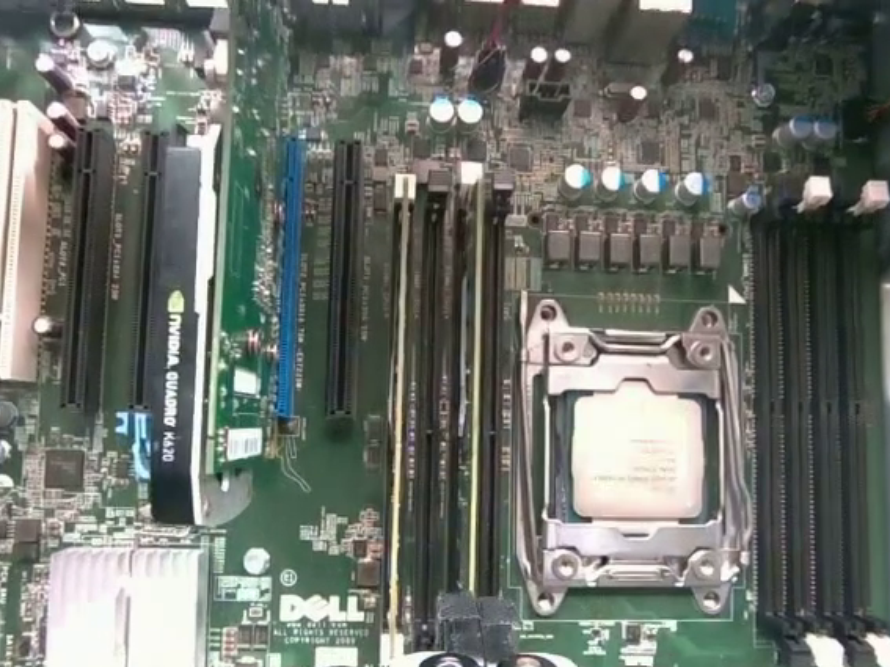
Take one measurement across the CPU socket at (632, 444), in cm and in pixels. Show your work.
True size: about 8.4 cm
Endpoints: (632, 330), (632, 587)
Size in the image = 587 - 330 = 257 px
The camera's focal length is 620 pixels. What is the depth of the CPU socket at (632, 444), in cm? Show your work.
Depth = focal length * true size / size in the image = 620 * 8.4 / 257 = 20.3 cm
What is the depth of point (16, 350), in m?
0.18
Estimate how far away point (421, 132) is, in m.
0.21
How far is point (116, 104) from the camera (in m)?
0.20
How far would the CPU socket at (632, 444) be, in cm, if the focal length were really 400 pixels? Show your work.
Depth = focal length * true size / size in the image = 400 * 8.4 / 257 = 13.1 cm
